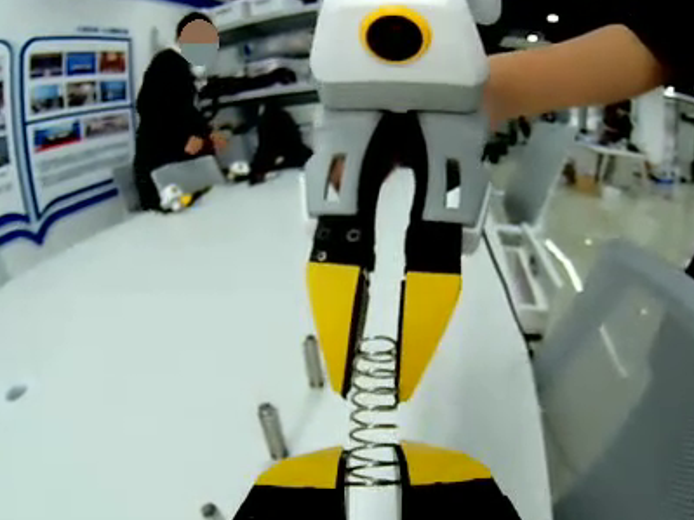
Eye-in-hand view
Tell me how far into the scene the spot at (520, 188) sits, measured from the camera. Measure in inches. 48.8
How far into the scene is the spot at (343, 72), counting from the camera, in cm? 14.4
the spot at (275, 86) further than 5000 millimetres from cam no
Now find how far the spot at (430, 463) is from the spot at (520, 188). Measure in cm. 134.6
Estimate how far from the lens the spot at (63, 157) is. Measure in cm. 174.2
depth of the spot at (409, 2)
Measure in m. 0.112
